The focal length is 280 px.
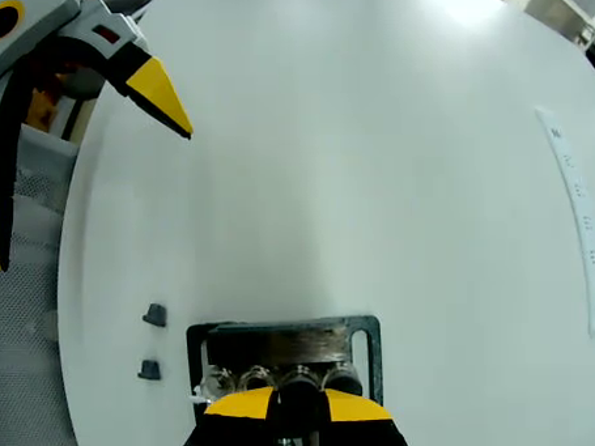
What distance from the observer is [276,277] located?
193mm

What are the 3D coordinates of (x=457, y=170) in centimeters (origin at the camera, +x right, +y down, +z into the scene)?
(14.3, -5.1, 21.8)

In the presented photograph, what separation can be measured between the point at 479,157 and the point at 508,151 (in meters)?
0.051

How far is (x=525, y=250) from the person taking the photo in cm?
19.4

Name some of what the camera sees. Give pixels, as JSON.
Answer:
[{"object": "dark rubber stopper", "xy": [297, 402]}]

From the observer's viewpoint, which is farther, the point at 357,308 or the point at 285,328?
the point at 357,308

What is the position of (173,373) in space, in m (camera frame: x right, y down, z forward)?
(-0.094, 0.111, 0.172)

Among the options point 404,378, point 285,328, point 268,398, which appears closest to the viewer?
point 268,398

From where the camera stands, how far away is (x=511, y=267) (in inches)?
7.48

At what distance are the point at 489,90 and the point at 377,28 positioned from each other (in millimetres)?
160

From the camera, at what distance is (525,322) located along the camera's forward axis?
174mm

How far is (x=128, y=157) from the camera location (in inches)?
9.12

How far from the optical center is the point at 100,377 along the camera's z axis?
16.8 cm

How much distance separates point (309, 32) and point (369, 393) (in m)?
0.373

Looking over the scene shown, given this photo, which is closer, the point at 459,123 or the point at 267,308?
the point at 267,308

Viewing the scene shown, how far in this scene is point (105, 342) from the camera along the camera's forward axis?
178mm

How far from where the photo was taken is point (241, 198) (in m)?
0.213
